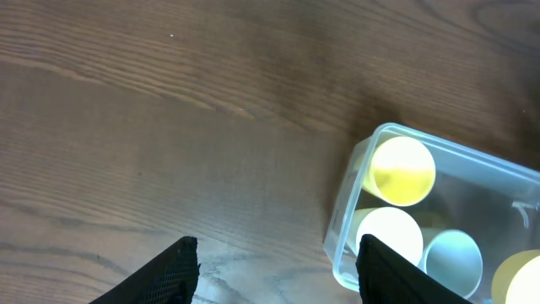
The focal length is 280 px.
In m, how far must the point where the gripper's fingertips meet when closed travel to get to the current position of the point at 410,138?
0.266

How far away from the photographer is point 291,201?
38.8 centimetres

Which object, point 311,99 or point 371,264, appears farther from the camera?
point 311,99

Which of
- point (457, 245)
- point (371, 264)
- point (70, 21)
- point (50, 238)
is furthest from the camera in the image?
point (70, 21)

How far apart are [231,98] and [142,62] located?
14.0 cm

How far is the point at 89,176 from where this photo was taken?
1.231ft

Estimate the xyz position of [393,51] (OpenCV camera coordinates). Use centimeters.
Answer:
(18.6, -15.5, 41.7)

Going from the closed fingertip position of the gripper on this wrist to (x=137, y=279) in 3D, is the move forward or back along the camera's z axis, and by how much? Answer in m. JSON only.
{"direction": "back", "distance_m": 0.031}

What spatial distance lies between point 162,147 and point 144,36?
165 millimetres

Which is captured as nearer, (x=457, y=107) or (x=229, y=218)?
(x=229, y=218)

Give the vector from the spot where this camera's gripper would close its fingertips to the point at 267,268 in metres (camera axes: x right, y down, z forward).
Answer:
(-0.006, 0.126, 0.283)

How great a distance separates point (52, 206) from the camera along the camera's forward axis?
369 millimetres

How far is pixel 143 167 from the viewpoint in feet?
1.248

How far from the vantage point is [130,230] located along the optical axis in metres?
0.372

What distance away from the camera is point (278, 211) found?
1.266 feet

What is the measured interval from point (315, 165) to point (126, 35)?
332 mm

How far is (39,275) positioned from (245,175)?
0.993 feet

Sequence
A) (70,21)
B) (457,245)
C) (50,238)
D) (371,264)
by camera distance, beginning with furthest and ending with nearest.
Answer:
(70,21) > (50,238) > (457,245) > (371,264)

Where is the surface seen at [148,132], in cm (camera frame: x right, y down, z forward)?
(-17.4, -2.9, 38.5)

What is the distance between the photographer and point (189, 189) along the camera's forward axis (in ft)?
1.252

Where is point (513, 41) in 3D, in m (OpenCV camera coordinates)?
(0.382, -0.175, 0.429)

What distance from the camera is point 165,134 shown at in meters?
0.386

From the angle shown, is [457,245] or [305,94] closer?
[457,245]

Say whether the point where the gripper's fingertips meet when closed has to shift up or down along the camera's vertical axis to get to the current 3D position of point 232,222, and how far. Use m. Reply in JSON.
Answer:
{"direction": "down", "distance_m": 0.063}

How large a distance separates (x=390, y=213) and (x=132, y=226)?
33.2cm

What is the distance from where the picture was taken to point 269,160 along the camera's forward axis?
392 mm

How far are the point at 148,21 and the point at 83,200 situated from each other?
271mm
